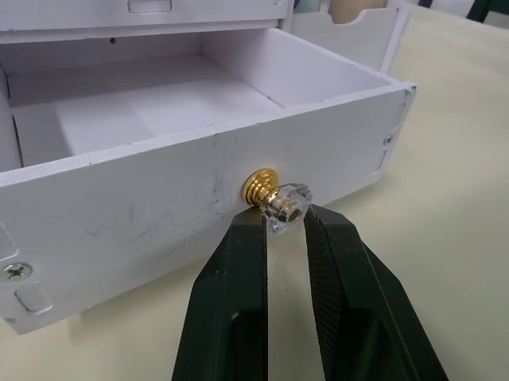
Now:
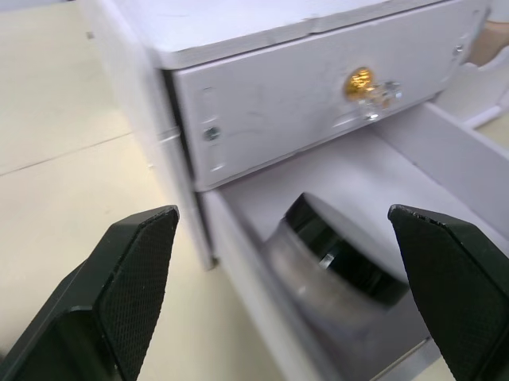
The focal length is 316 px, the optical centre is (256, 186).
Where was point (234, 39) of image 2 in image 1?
out of view
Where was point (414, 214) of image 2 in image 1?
on the gripper
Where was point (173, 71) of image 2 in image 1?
out of view
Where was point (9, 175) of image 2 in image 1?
out of view
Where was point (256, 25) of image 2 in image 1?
out of view
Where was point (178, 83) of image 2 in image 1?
out of view
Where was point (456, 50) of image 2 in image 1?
out of view
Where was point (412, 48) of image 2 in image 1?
out of view
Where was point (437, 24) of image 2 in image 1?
out of view
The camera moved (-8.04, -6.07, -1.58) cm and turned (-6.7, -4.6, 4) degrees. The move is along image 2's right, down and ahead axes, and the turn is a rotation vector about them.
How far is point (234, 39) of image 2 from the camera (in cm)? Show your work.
Same point in image 1: out of view, so can't triangulate
Estimated depth ≈ 9.3 cm
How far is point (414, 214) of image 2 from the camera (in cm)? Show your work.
Same point in image 1: it moves with the camera, so can't triangulate
Estimated depth ≈ 8.8 cm
